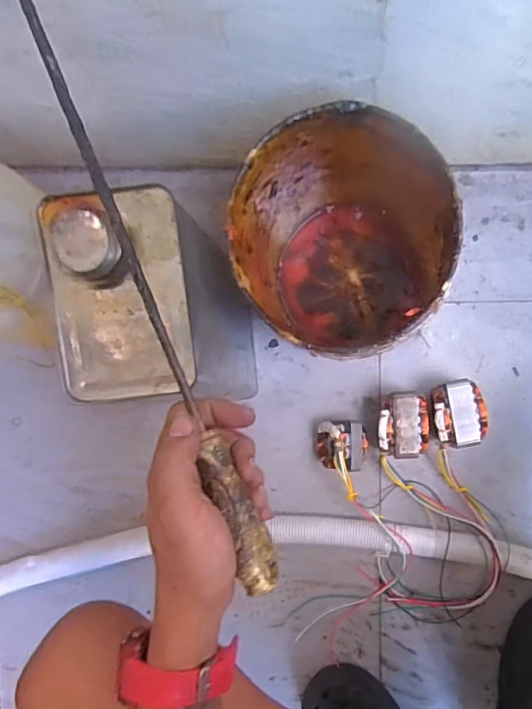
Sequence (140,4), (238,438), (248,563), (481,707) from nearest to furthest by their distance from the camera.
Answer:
1. (248,563)
2. (238,438)
3. (140,4)
4. (481,707)

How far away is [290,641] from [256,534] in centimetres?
41.5

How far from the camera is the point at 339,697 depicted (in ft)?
1.847

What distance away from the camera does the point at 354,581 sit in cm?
63.6

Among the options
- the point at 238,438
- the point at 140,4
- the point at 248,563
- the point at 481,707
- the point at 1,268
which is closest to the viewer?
the point at 248,563

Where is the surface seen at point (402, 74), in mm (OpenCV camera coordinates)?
(124, -232, 512)

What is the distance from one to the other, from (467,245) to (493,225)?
3.9 centimetres

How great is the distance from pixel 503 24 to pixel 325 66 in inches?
5.70

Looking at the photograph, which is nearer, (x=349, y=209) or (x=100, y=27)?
(x=100, y=27)

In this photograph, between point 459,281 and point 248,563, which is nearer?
point 248,563

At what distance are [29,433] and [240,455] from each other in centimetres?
49.1

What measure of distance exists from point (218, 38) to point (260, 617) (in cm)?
59.1

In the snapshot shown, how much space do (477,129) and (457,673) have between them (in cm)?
63.4

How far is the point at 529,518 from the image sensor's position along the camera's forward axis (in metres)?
0.597

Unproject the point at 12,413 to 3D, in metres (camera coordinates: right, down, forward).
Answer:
(-0.314, 0.086, 0.737)

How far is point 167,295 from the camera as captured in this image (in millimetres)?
464

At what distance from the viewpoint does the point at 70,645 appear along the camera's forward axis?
36.4cm

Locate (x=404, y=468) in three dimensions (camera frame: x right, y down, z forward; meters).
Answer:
(0.173, 0.143, 0.629)

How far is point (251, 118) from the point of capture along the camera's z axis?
605 mm

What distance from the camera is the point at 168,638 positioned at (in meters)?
0.285

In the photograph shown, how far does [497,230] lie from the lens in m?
0.644

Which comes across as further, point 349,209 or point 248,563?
point 349,209

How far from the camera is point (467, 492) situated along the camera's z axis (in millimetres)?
600
